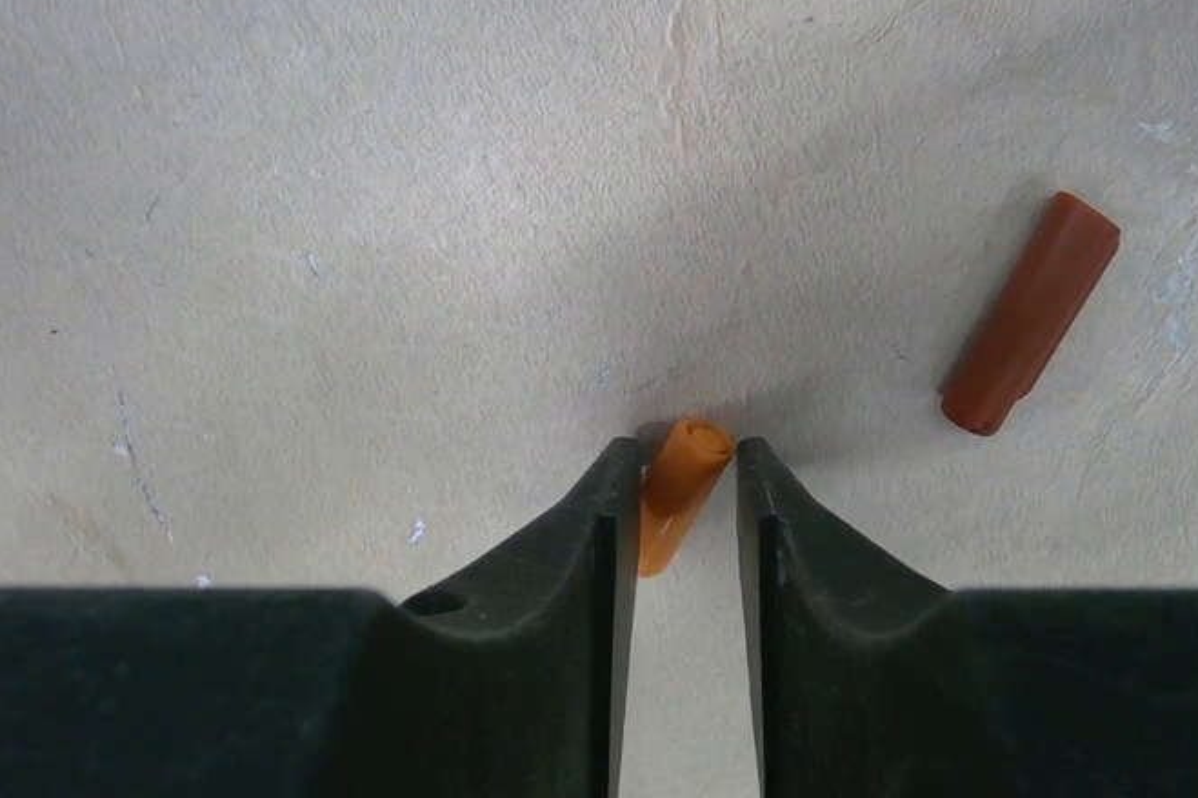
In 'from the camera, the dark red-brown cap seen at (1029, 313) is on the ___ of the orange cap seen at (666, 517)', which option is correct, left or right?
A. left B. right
B

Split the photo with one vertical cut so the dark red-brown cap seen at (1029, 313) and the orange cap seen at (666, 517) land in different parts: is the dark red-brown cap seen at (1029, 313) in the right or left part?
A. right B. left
A

